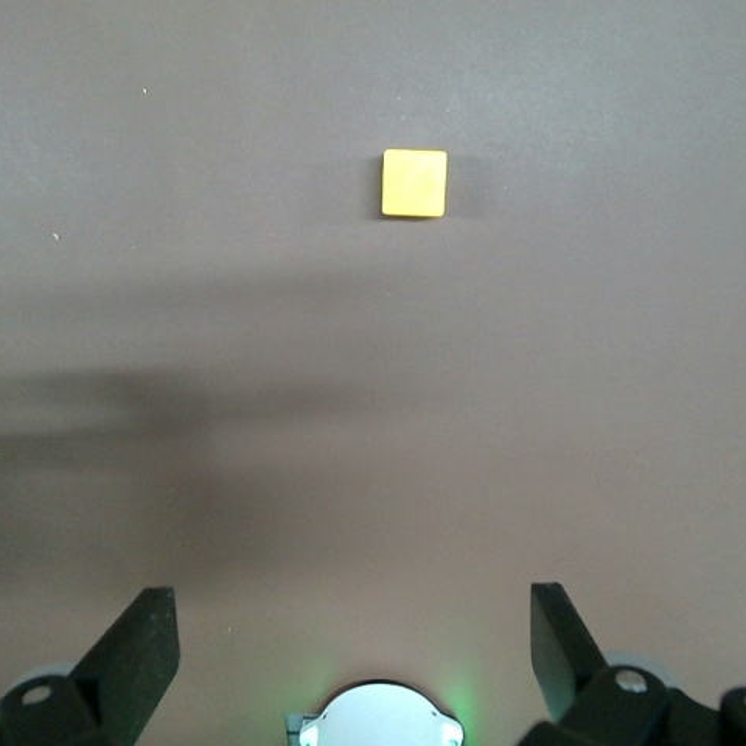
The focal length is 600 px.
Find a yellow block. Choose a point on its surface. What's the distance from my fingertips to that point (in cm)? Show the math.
Where the fingertips would meet: at (354, 594), depth ≈ 16.4 cm
Yellow block: at (412, 171), depth ≈ 46.8 cm
Forward = object depth − fingertip depth = 46.8 − 16.4 = 30.4 cm
Right of the fingertips ≈ 2.5 cm
Down from the fingertips ≈ -21.9 cm
Distance = √(forward² + right² + down²) = √(30.4² + 2.5² + (-21.9)²) = 37.6 cm
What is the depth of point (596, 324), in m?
0.551
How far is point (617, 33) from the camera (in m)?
0.480
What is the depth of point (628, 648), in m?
0.657
